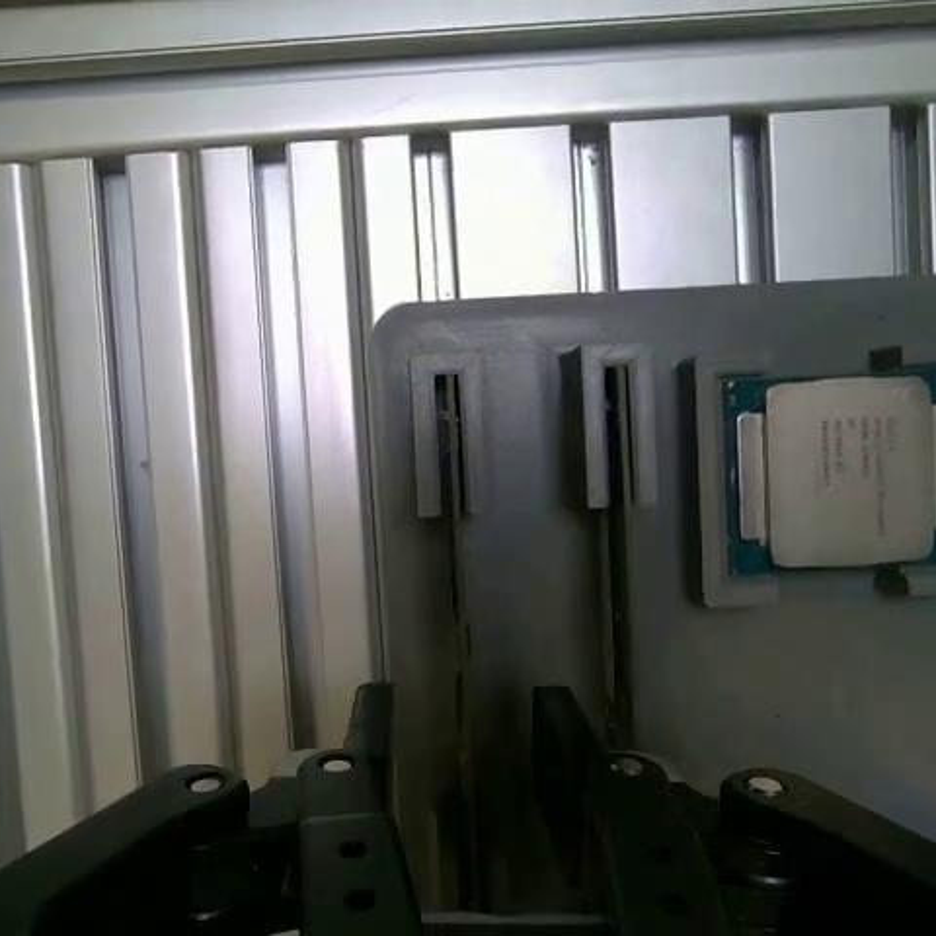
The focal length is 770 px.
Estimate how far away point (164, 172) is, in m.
0.19
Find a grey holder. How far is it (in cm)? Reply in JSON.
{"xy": [525, 646], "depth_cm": 18.6}
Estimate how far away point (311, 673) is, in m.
0.19
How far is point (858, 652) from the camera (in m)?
0.18
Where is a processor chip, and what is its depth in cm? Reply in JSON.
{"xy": [845, 468], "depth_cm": 17.1}
